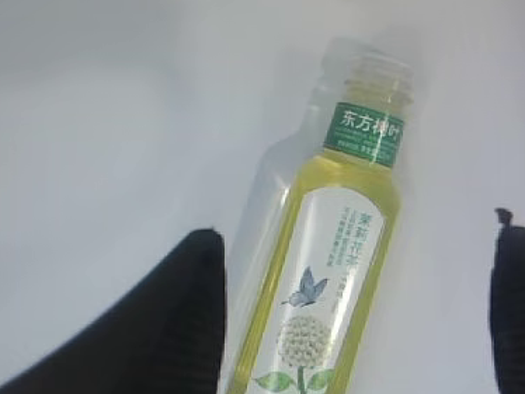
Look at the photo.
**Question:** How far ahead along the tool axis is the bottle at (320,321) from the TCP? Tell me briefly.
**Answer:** 7 in from the fingertips.

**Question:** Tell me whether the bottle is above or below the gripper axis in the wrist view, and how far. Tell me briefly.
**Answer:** Should be 6 in down.

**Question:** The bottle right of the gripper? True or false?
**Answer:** False.

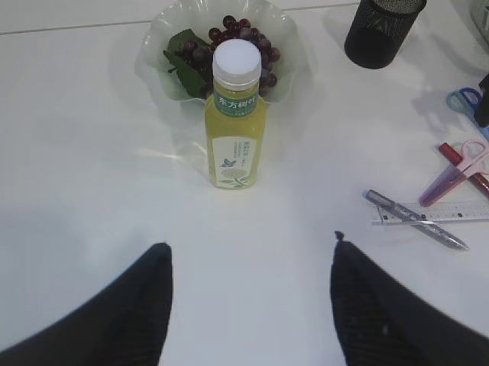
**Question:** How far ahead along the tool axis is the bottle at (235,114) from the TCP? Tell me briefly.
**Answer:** 9 in from the fingertips.

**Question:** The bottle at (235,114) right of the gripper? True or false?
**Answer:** False.

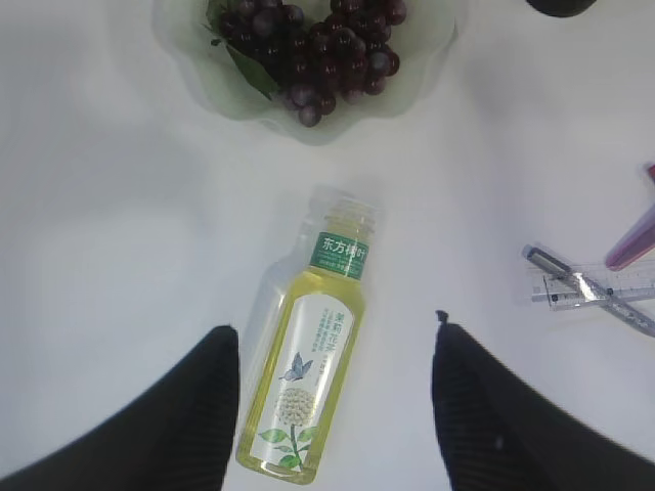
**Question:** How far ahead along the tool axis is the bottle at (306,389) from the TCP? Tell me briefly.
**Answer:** 7 in from the fingertips.

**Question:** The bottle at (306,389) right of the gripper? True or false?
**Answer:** False.

